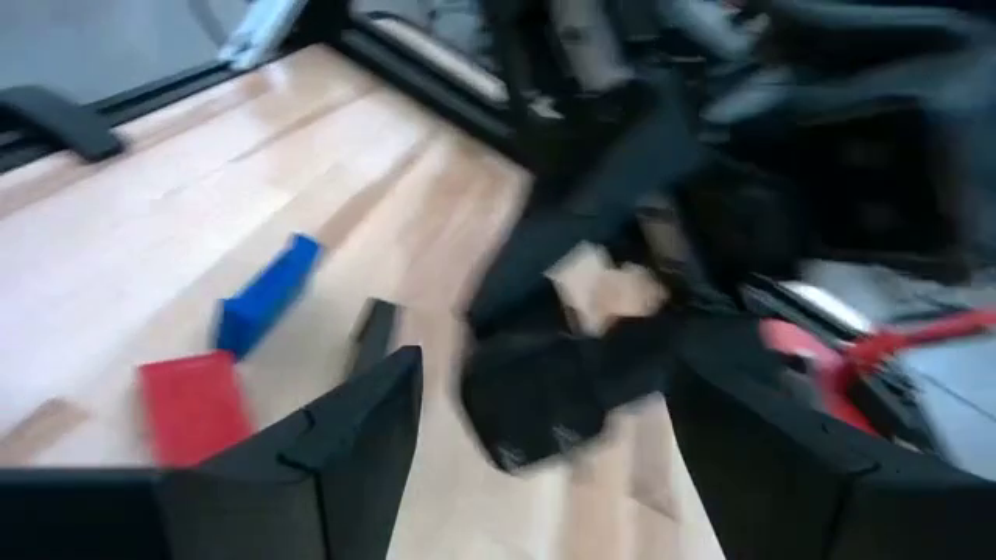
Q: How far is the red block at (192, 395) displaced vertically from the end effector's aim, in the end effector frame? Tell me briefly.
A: Looks like 5.7 centimetres down.
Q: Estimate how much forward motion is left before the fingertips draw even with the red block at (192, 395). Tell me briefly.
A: Around 7.6 centimetres forward.
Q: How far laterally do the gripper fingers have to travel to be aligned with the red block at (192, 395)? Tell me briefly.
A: 13.3 centimetres to the left or so.
